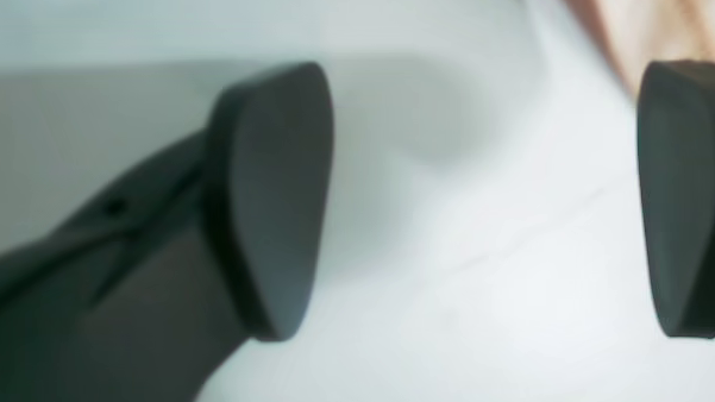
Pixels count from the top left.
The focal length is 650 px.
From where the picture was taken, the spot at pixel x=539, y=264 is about 5.1 inches away.
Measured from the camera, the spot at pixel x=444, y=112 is 4.8 inches away.
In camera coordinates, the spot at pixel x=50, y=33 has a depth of 4.3 inches.
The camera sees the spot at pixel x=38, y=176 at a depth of 4.6 inches.
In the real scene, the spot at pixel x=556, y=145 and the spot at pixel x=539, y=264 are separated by 1.0 inches, point to point.
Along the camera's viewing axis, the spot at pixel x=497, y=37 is 4.7 inches out.
